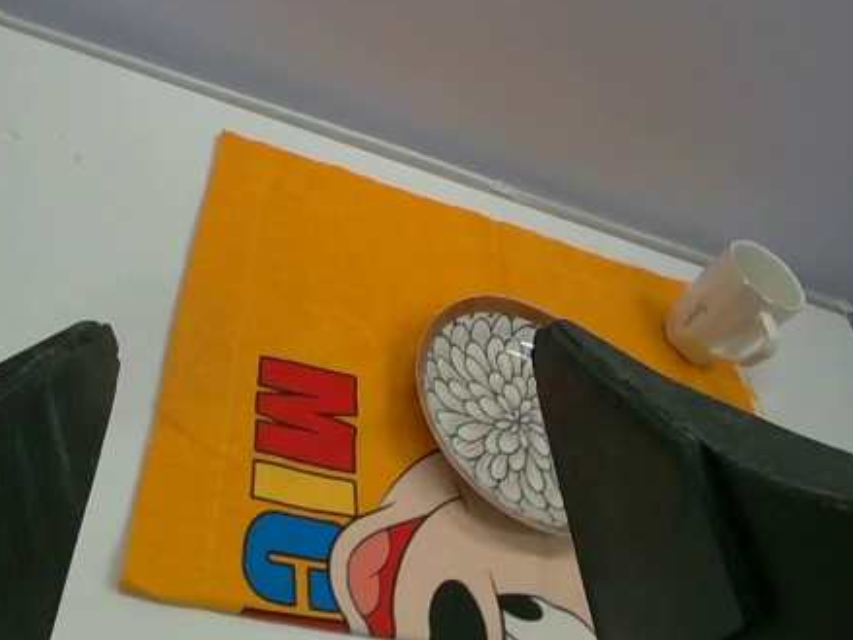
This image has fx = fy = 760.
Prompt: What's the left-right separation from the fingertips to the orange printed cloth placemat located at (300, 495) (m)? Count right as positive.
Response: -0.029

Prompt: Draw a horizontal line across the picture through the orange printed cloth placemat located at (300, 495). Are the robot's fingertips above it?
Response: yes

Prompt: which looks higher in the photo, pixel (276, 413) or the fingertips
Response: the fingertips

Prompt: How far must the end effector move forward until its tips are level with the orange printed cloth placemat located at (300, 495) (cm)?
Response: 10.2

